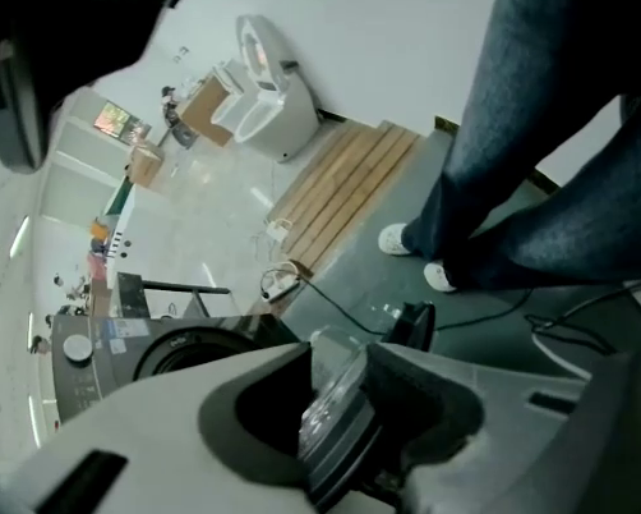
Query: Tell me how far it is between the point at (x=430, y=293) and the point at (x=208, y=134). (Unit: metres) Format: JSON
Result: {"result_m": 2.63}
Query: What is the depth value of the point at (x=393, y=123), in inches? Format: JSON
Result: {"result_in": 38}
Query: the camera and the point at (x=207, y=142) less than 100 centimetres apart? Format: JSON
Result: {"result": false}
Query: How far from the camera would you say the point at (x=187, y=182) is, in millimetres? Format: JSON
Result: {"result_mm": 2346}
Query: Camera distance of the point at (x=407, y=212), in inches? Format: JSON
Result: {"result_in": 29}
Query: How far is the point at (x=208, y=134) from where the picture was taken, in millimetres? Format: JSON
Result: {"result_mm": 1891}
